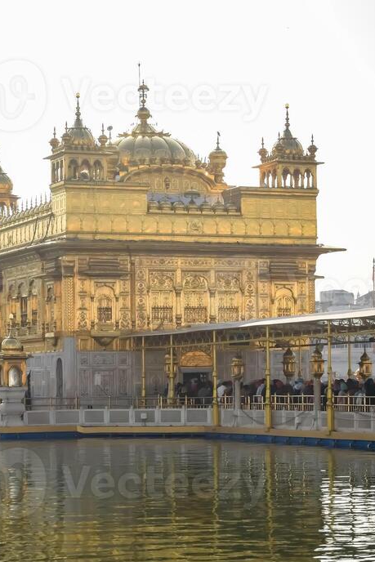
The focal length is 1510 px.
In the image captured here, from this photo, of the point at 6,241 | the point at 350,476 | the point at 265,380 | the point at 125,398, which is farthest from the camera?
the point at 6,241

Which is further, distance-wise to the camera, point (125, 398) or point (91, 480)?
point (125, 398)

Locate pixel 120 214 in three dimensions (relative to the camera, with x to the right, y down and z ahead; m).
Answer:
(-2.19, -2.18, 49.44)

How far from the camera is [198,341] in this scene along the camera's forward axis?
47.4 m

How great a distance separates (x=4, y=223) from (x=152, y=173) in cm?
659

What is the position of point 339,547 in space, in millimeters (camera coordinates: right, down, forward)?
(1487, 2611, 14772)

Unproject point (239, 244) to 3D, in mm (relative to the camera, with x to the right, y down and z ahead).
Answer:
(1757, -1221, 50804)

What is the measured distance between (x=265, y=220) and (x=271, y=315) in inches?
128

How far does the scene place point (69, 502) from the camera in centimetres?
1996

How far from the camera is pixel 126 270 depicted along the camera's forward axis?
49234mm

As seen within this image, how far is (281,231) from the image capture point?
51.9 meters

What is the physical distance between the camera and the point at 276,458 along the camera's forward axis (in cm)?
2885

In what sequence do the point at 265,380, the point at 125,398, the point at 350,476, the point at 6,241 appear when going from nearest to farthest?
1. the point at 350,476
2. the point at 265,380
3. the point at 125,398
4. the point at 6,241

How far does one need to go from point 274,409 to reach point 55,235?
590 inches

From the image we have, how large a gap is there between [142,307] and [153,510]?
30739 millimetres

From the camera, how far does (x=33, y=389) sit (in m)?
51.2

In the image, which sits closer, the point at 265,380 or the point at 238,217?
the point at 265,380

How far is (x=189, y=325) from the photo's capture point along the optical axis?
49.0 meters

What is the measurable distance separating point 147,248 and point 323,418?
16.6m

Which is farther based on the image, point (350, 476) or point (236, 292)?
point (236, 292)

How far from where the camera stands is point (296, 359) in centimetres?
5156

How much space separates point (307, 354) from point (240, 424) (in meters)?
14.1

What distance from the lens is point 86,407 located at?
47345 mm
